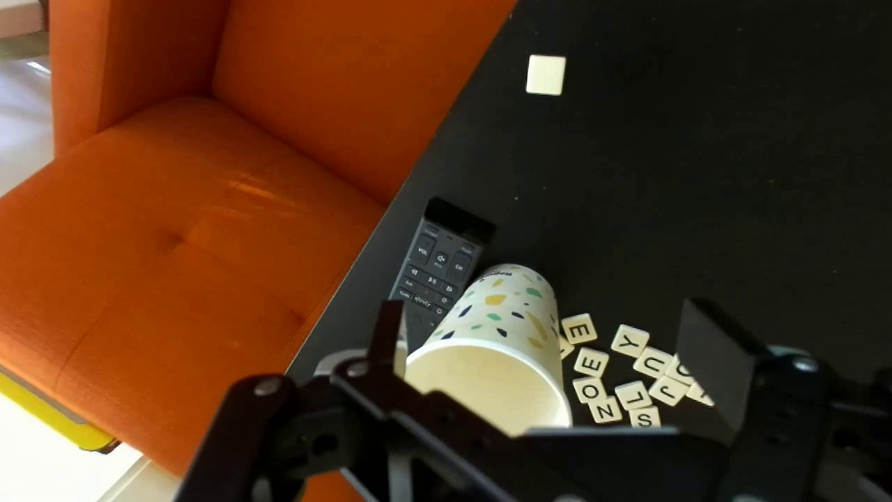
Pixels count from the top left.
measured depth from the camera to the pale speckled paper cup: 0.303 metres.
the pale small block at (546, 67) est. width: 0.019 metres.
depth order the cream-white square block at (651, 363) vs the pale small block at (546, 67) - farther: The cream-white square block.
